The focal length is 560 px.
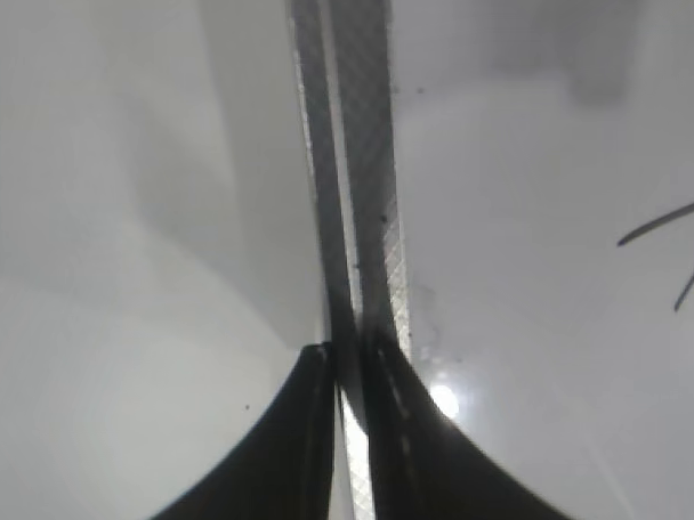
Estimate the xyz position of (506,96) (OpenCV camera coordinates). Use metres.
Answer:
(0.039, -0.040, 0.137)

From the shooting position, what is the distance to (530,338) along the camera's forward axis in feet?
0.560

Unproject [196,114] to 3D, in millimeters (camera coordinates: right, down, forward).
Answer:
(-36, -35, 134)

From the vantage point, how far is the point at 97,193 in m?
0.140

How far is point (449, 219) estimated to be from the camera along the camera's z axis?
0.506 feet

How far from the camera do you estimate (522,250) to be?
15.8cm

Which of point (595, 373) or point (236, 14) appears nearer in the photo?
point (236, 14)

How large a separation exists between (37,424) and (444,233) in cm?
13.1

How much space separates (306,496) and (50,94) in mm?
112

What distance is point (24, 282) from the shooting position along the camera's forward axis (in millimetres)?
151

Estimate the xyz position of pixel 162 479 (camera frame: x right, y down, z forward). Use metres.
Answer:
(-0.058, 0.068, 0.179)

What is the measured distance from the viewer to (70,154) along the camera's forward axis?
0.136 meters

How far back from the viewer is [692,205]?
153 millimetres

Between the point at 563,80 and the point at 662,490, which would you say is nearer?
the point at 563,80

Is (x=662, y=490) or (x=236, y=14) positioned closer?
(x=236, y=14)

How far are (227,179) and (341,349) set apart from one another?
5.2cm

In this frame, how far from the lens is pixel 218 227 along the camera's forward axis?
0.483ft

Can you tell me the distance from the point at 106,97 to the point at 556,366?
0.147m

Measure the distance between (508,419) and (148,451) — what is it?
111 millimetres

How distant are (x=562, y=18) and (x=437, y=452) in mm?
105

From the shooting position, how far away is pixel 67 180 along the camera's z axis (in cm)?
13.9
